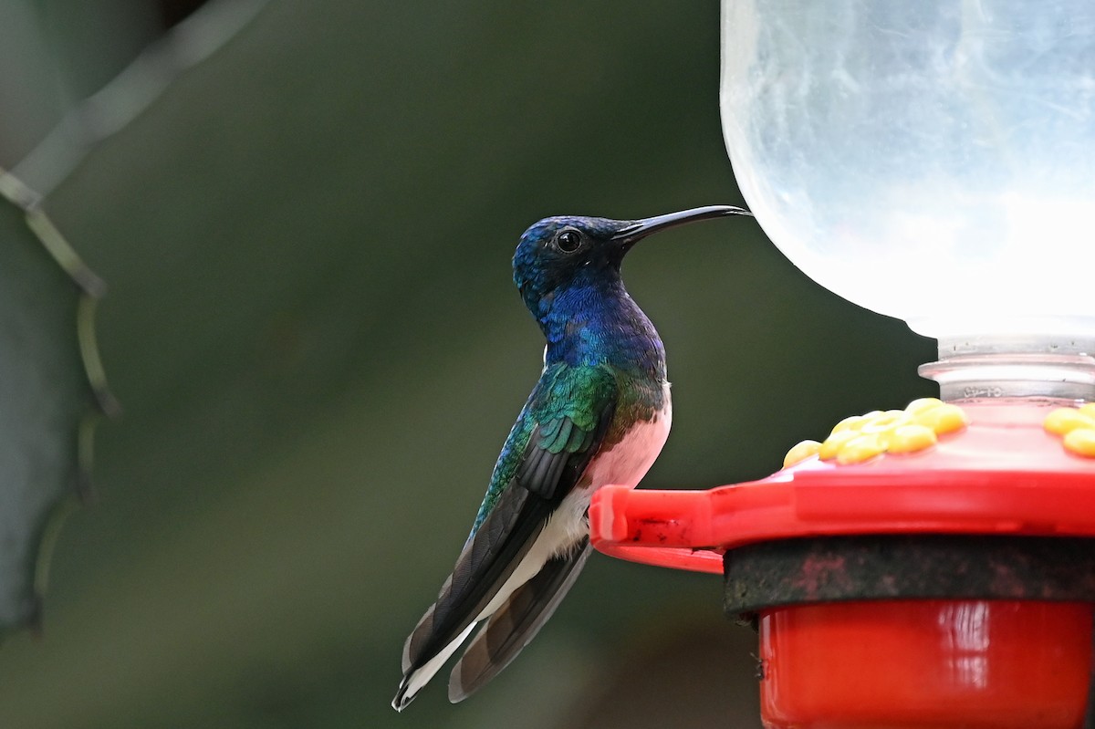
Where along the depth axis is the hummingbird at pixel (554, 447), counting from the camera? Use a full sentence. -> The z-distance from the camera to the hummingbird at pixel (554, 447) is 0.333 meters.
